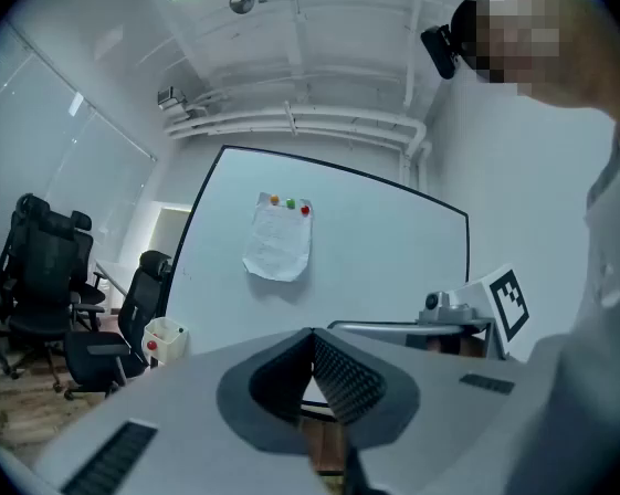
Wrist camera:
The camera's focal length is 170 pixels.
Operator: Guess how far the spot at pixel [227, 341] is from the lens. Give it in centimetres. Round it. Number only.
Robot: 48
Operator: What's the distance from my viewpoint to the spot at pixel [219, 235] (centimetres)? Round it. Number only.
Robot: 54
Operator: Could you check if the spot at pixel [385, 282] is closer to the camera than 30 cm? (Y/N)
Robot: N.
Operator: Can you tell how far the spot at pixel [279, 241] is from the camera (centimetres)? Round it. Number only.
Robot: 54
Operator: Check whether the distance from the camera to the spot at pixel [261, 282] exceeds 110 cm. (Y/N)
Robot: N.
